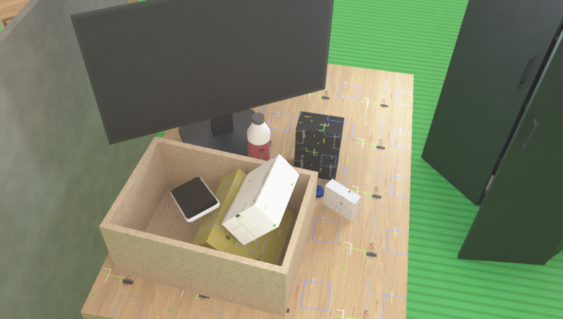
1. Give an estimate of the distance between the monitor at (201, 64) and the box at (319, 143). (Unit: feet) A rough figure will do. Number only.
1
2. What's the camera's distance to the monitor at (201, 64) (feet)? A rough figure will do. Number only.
4
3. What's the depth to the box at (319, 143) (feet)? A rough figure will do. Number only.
4
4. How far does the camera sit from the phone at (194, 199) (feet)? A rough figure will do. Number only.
4
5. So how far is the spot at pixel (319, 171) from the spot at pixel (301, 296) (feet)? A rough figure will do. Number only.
1
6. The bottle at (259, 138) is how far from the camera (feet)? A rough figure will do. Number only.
4
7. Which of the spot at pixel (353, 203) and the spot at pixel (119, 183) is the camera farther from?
spot at pixel (119, 183)
